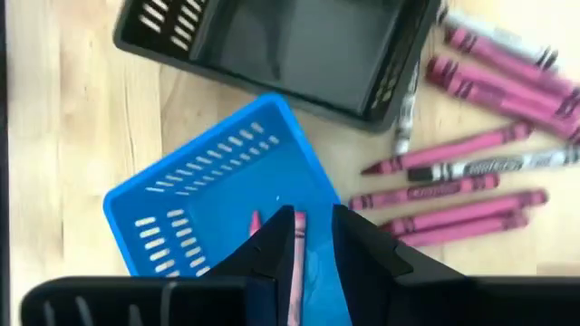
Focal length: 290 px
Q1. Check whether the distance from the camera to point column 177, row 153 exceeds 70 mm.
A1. Yes.

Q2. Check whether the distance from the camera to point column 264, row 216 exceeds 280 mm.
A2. No.

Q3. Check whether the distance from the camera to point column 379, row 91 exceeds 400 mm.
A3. No.

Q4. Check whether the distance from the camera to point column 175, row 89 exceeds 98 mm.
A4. Yes.

